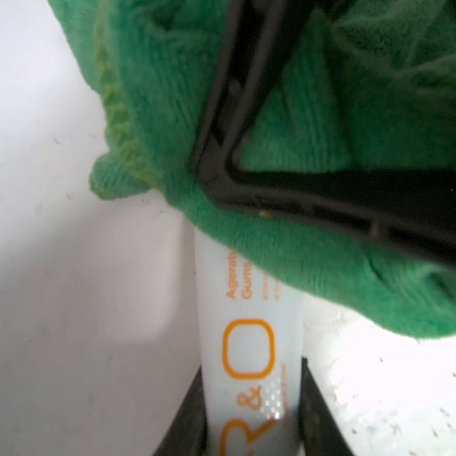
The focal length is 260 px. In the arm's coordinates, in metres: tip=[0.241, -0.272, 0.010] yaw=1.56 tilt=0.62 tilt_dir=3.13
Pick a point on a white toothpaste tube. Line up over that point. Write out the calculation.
White toothpaste tube: pixel (269, 391)
Going straight down, the gripper lands at: (249, 367)
Offset right in the image ≈ 0.005 m
Offset up in the image ≈ 0.004 m
Image right, in the arm's axes = (cos(yaw), sin(yaw)) = (cos(1.56), sin(1.56)) = (0.011, 1.000)
Image up, in the arm's axes = (-sin(yaw), cos(yaw)) = (-1.000, 0.011)
Move = offset right × image right + offset up × image up = 0.005 × (0.011, 1.000) + 0.004 × (-1.000, 0.011) = (-0.004, 0.005) m
Target = tip + move = (0.241, -0.272) + (-0.004, 0.005) = (0.237, -0.267) m
Distance to move = √((-0.004)² + 0.005²) = 0.006 m
Lined up already (within 0.02 m)? 0.006 < 0.02, so yes
